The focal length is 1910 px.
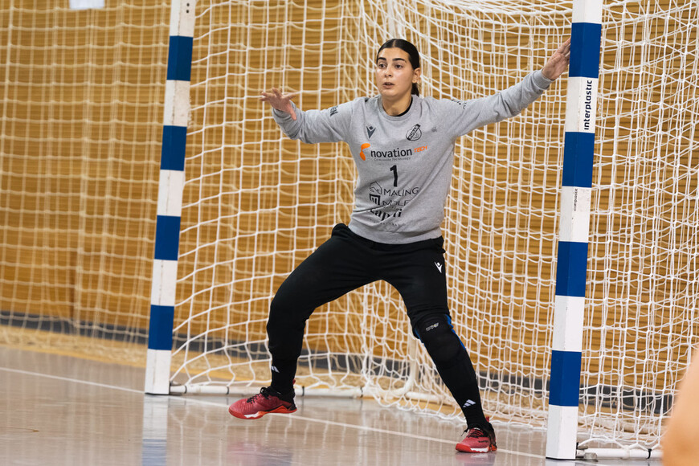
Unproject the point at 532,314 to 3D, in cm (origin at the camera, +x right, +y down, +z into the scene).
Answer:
(116, 52, 1220)

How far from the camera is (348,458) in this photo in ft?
25.7

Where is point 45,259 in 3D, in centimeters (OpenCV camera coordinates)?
(-284, 24, 1786)

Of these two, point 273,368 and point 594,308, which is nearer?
point 273,368

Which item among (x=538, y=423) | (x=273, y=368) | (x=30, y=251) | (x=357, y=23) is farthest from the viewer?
(x=30, y=251)

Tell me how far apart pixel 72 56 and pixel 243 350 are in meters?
4.23

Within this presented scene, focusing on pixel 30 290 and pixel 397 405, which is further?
pixel 30 290

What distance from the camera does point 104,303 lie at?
1706cm

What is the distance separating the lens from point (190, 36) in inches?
416

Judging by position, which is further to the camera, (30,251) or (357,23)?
(30,251)

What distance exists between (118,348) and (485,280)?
4257mm

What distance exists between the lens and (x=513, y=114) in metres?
8.18

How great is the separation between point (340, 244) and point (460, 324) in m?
2.98

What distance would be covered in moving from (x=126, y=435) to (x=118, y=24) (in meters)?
9.18

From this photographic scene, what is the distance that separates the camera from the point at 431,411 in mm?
10742

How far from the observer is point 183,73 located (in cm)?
1055

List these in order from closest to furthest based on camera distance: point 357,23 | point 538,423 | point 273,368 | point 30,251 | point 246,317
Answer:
point 273,368
point 538,423
point 357,23
point 246,317
point 30,251

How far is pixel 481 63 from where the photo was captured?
422 inches

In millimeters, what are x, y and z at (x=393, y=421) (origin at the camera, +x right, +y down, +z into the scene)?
(230, 989, 10047)

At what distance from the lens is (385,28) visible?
37.2ft

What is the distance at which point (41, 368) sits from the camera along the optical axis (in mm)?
12406

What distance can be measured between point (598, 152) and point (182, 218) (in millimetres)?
5146

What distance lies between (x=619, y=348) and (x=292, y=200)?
4.99 meters
